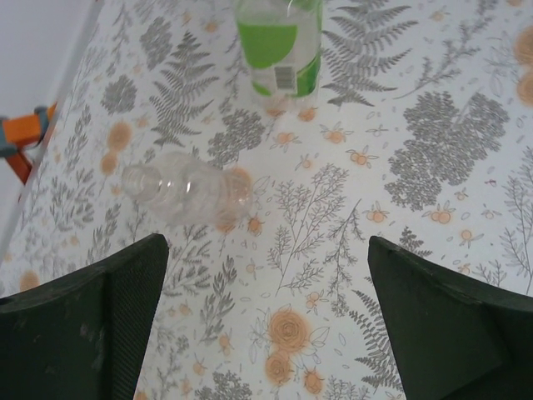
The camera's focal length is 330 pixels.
Measured directly from the gripper's fingertips, is the green bottle at most 90 mm away?
no

Should the gripper move to the right or to the left in order to line up with the barcode?
right

